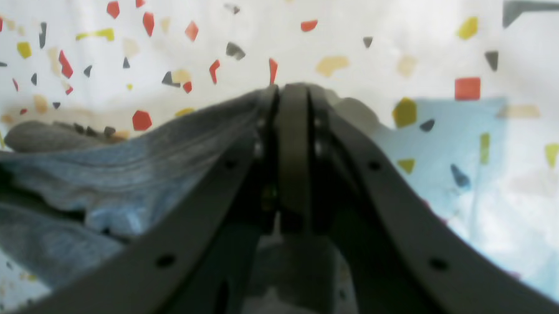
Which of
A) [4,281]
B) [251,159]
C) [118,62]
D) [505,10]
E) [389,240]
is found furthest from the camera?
[4,281]

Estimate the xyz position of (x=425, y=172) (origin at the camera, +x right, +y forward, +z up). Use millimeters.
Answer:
(63, 143, -6)

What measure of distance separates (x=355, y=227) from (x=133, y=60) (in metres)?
0.16

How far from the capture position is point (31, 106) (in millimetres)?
230

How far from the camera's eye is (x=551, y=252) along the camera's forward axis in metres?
0.13

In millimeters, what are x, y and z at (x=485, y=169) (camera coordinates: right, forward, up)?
(84, 133, -5)

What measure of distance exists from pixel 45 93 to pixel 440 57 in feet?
0.76

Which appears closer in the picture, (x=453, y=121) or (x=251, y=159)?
(x=251, y=159)

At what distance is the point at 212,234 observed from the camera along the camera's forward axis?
0.07 m

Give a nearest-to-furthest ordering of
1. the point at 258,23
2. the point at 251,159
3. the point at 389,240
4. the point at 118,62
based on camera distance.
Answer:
the point at 389,240 < the point at 251,159 < the point at 258,23 < the point at 118,62

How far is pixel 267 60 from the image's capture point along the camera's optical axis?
0.516 feet

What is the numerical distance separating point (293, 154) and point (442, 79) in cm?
7.8

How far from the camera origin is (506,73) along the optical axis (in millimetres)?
121

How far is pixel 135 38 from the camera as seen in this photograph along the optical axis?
18.3 cm

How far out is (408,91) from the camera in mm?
137

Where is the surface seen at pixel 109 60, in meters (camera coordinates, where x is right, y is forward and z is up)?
(-0.094, 0.195, 0.054)

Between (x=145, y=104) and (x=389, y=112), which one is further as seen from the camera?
(x=145, y=104)

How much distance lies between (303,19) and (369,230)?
0.345 ft

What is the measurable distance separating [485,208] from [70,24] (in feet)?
0.77

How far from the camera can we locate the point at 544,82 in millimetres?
117

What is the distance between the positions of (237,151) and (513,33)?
109mm

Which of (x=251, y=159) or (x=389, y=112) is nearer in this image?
(x=251, y=159)

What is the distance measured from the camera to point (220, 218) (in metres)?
0.07
